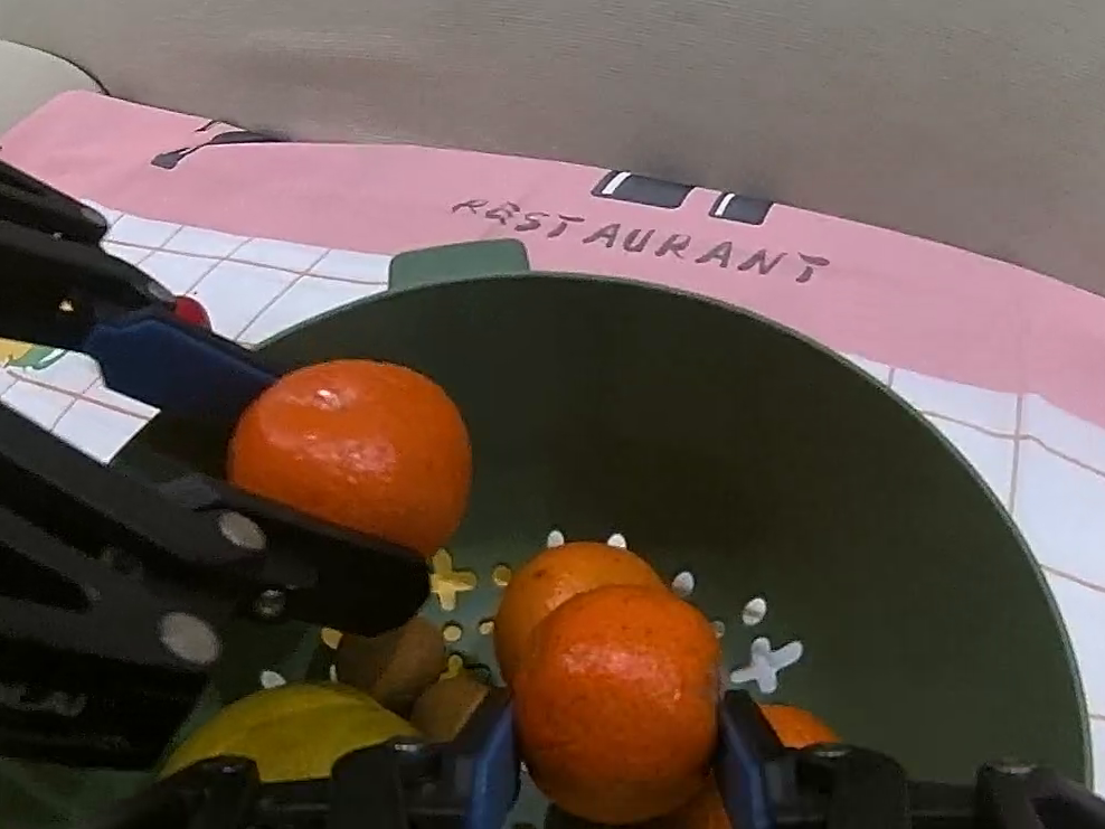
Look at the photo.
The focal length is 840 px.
Query: need width of the smaller round orange mandarin at pixel (x=617, y=685)
Tell me briefly.
Result: That'd be about 0.032 m.
Query: Find the depth of the smaller round orange mandarin at pixel (x=617, y=685). Tell me briefly.
Result: It's roughly 0.125 m from the lens.
Query: From this vantage point, how far off is the dark green round bowl at pixel (x=686, y=427)? Tell me briefly.
Result: I'd say 0.199 m.
